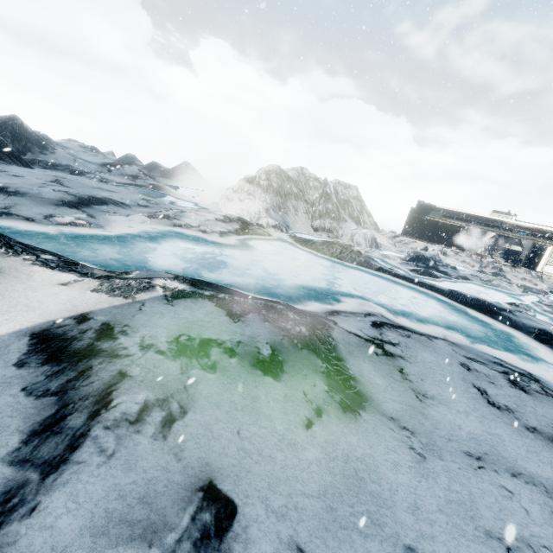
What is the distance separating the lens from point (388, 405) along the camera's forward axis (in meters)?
4.65

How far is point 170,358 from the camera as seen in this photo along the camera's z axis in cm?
386

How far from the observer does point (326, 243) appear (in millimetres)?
17438

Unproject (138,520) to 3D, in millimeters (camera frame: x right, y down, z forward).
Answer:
(-1084, 1919, 2174)

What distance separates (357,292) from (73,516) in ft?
36.2

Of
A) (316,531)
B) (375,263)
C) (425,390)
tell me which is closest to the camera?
(316,531)

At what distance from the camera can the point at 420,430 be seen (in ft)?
13.8

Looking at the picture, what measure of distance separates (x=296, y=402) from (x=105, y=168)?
41.4 m

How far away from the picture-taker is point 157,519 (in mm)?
2201

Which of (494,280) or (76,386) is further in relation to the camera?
(494,280)

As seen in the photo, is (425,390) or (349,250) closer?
(425,390)

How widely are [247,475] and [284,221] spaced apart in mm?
22235

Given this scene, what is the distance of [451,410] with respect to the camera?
4875mm

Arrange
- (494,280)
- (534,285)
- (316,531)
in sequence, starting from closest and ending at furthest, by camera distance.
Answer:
(316,531) < (494,280) < (534,285)

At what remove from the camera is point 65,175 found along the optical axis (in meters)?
20.4

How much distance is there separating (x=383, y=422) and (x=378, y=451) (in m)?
0.65

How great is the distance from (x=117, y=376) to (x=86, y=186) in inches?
821

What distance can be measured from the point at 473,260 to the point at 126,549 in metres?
33.8

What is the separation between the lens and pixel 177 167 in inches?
2032

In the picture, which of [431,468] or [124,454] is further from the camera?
[431,468]

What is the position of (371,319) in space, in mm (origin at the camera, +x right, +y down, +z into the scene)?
(2835, 1270, 8211)

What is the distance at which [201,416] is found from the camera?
3221mm

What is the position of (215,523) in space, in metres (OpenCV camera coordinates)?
(-0.50, 2.04, 2.29)
